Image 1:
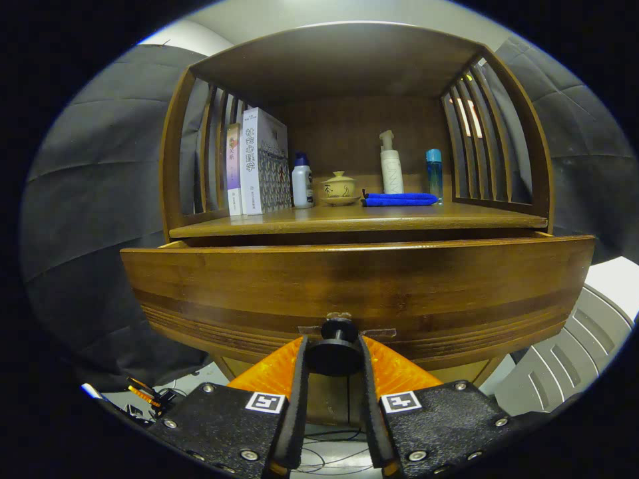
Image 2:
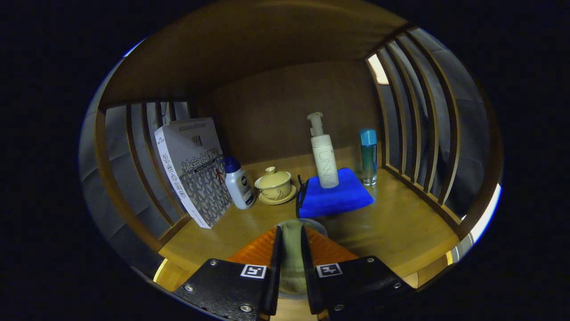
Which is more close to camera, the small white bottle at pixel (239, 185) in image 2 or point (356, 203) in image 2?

That would be point (356, 203) in image 2.

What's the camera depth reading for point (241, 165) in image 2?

The camera is 402 millimetres from point (241, 165) in image 2.

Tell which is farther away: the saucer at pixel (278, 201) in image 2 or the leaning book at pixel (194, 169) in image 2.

The saucer, by depth.

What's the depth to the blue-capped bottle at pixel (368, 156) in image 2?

Approximately 264 millimetres.

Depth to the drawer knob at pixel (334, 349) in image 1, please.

113 millimetres, roughly.

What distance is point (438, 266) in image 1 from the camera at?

Close to 121 millimetres.

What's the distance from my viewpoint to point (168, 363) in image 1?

Close to 624 millimetres.

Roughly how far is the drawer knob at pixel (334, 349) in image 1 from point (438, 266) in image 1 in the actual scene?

Estimated: 87 millimetres.

